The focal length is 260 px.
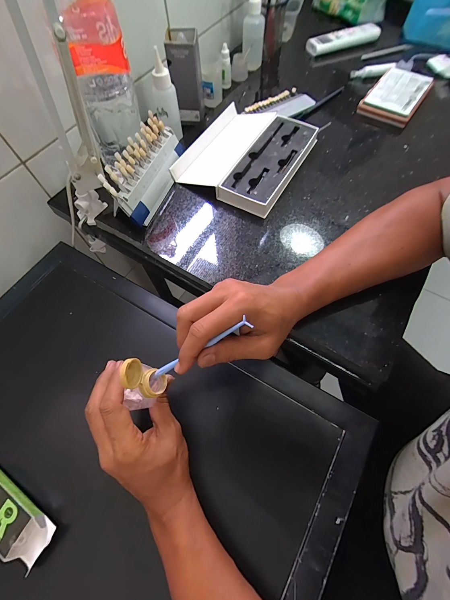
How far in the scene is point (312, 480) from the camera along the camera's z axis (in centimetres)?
32.7

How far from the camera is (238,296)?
24.7 cm

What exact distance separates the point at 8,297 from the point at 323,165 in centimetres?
57.8

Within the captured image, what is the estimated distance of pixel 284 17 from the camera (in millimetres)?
602

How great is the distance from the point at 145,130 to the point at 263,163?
7.38 inches

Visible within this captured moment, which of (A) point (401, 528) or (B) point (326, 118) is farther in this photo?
(B) point (326, 118)

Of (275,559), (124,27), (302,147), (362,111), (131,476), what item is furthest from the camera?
(124,27)

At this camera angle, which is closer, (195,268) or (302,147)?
(195,268)

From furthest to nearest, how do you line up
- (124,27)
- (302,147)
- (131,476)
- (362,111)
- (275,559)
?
1. (124,27)
2. (362,111)
3. (302,147)
4. (275,559)
5. (131,476)

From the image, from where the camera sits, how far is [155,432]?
29.0cm

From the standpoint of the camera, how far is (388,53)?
0.588m

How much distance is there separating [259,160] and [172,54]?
22.9 cm

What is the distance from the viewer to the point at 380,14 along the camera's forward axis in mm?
658

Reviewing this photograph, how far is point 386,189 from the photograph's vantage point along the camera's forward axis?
423mm

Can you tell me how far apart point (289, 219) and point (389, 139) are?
261 mm

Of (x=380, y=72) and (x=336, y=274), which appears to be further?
(x=380, y=72)

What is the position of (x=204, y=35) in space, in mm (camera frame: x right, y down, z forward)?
(-49, -627, 627)

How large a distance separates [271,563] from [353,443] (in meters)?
0.161

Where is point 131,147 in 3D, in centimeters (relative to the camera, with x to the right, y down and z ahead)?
(-13.3, -21.6, 37.4)

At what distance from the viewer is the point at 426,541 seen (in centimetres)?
27.5

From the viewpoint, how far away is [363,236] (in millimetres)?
321

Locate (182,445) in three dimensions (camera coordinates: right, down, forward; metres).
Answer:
(-0.048, 0.164, 0.298)

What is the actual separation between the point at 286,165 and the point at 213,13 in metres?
0.546
